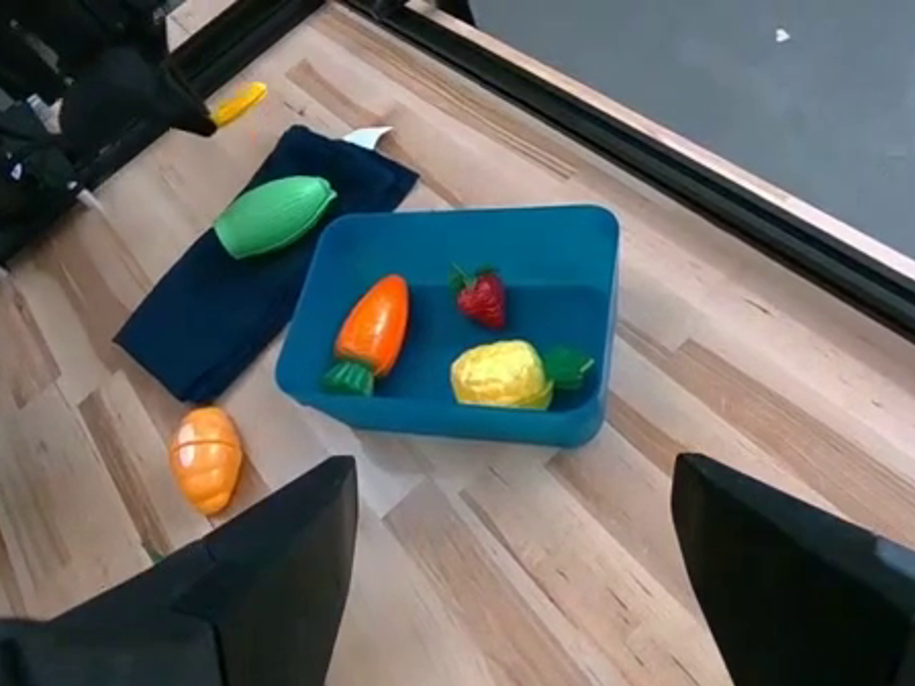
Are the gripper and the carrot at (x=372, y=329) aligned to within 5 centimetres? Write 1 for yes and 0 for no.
0
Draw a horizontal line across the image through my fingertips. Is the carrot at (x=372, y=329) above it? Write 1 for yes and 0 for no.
1
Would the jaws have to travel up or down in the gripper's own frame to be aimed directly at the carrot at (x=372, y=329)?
down
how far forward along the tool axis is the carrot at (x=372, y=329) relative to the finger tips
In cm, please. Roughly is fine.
30
